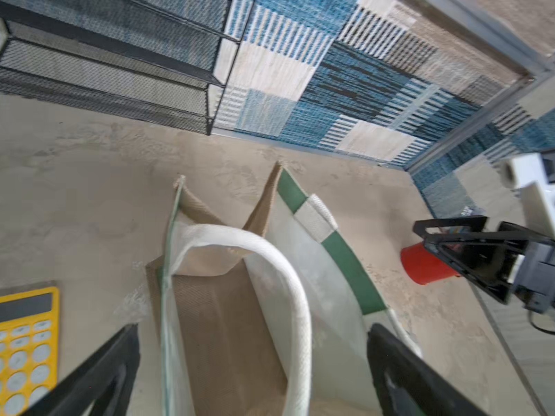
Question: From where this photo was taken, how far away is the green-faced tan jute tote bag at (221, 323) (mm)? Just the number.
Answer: 359

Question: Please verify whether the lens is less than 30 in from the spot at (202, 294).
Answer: Yes

